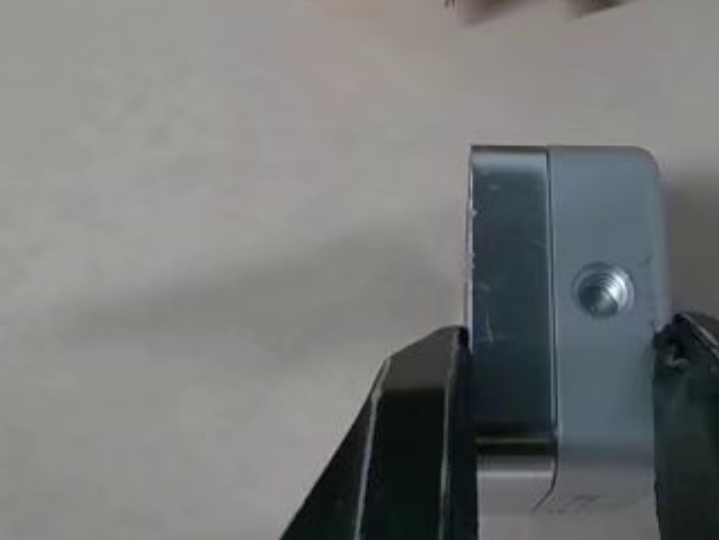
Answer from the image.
the point at (x=444, y=379) distance to camera (centimetres)	8.0
the point at (x=417, y=68) camera distance (centimetres)	16.0
the point at (x=142, y=332) distance to camera (centimetres)	14.5
the point at (x=352, y=84) z-depth (centimetres)	16.0
far object the point at (x=341, y=534) vs the point at (x=128, y=469)	point at (x=128, y=469)
the point at (x=543, y=449) z distance from camera (centimetres)	9.2
